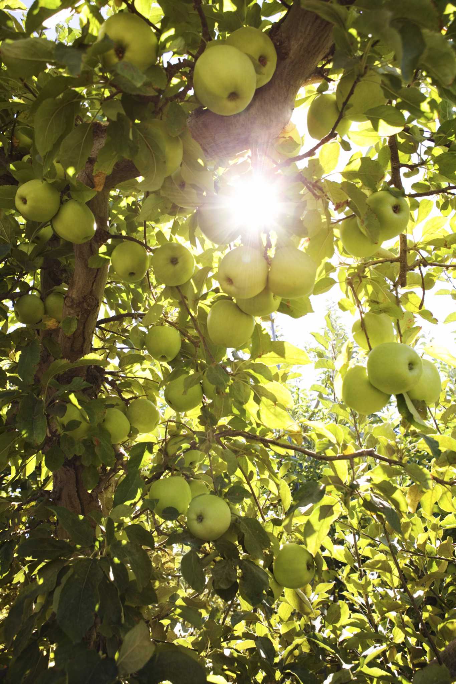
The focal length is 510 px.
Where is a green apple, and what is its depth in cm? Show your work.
Pixel: (224, 80)
Edge pixels: (218, 45), (230, 115)
Size in the image = √((230 − 218)² + (115 − 45)²) = 71 px
Actual size ≈ 7.3 cm
Distance = focal length × actual size ÷ size in the image = 510 × 7.3 ÷ 71 = 52.4 cm
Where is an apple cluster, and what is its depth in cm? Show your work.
Pixel: (387, 368)
Edge pixels: (353, 326), (425, 403)
Size in the image = √((425 − 353)² + (403 − 326)²) = 105 px
Actual size ≈ 13.2 cm
Distance = focal length × actual size ÷ size in the image = 510 × 13.2 ÷ 105 = 64.1 cm
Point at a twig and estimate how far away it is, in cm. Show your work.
Pixel: (411, 599)
Edge pixels: (383, 524), (440, 664)
Size in the image = √((440 − 383)² + (664 − 524)²) = 151 px
Actual size ≈ 24.5 cm
Distance = focal length × actual size ÷ size in the image = 510 × 24.5 ÷ 151 = 82.7 cm
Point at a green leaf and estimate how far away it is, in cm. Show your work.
Pixel: (79, 599)
Edge pixels: (70, 639), (89, 558)
Size in the image = √((89 − 70)² + (639 − 558)²) = 83 px
Actual size ≈ 8.4 cm
Distance = focal length × actual size ÷ size in the image = 510 × 8.4 ÷ 83 = 51.6 cm
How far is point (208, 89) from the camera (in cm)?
53.0
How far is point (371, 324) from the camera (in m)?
0.713
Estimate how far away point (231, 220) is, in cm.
65.0
